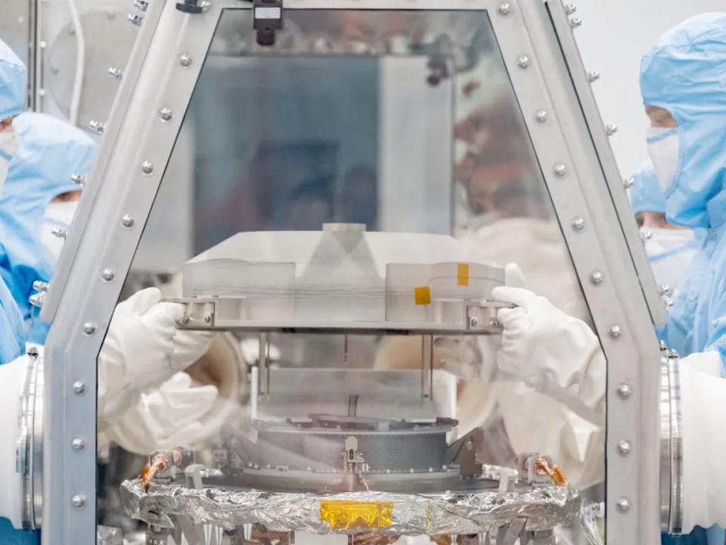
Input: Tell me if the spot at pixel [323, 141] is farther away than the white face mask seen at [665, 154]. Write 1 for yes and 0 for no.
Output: 0
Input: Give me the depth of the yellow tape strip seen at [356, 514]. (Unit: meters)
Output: 2.292
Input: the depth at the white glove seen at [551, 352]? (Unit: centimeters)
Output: 248.6
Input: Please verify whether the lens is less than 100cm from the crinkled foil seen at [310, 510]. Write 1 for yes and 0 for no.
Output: 0
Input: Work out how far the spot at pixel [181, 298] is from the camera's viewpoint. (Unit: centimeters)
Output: 252.3
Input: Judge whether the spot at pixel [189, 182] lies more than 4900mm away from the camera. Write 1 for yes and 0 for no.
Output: 0
